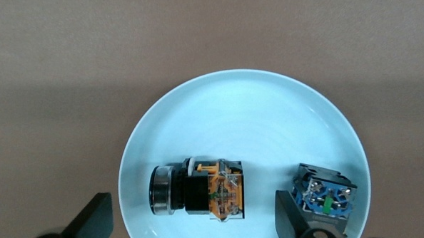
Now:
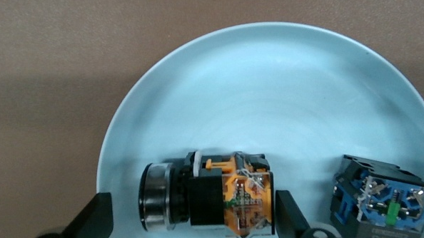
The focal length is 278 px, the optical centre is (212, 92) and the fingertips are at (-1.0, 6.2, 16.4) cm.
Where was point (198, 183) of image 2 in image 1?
[191, 181]
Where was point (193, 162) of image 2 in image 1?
[188, 166]
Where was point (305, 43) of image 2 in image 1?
[271, 83]
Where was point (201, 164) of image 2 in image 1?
[194, 167]
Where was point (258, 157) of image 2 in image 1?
[236, 163]
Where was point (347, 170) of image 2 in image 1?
[299, 174]
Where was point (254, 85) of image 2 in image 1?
[235, 111]
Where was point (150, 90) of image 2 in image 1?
[159, 113]
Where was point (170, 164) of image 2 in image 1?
[172, 167]
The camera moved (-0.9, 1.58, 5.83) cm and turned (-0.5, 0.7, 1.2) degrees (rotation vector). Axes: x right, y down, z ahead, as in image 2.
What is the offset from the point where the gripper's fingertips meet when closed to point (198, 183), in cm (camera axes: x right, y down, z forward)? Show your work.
In image 1: (191, 181)
Lens distortion: small
Corrected for the turn = (191, 181) rotated by (0.5, -0.7, -1.2) degrees = (189, 179)
Disparity in x = 189 - 198 = -9 px, too small to triangulate
Depth by eye: about 13.6 cm
Right of the camera = (x - centre x) * depth / focal length = (198 - 212) * 13.6 / 278 = -0.7 cm
Down from the camera = (y - centre y) * depth / focal length = (183 - 92) * 13.6 / 278 = 4.5 cm
Offset = (right, down, depth) - fingertips = (-0.7, 4.5, 13.6) - (-1.0, 6.2, 16.4) = (0.3, -1.7, -2.8) cm
Between the fingers? no
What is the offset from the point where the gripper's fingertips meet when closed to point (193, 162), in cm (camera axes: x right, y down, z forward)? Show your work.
In image 1: (188, 166)
Lens distortion: small
Corrected for the turn = (188, 166) rotated by (0.5, -0.7, -1.2) degrees = (186, 164)
Disparity in x = 186 - 193 = -7 px, too small to triangulate
Depth by eye: about 14.6 cm
Right of the camera = (x - centre x) * depth / focal length = (193 - 212) * 14.6 / 278 = -1.0 cm
Down from the camera = (y - centre y) * depth / focal length = (162 - 92) * 14.6 / 278 = 3.7 cm
Offset = (right, down, depth) - fingertips = (-1.0, 3.7, 14.6) - (-1.0, 6.2, 16.4) = (0.0, -2.5, -1.8) cm
Between the fingers? no
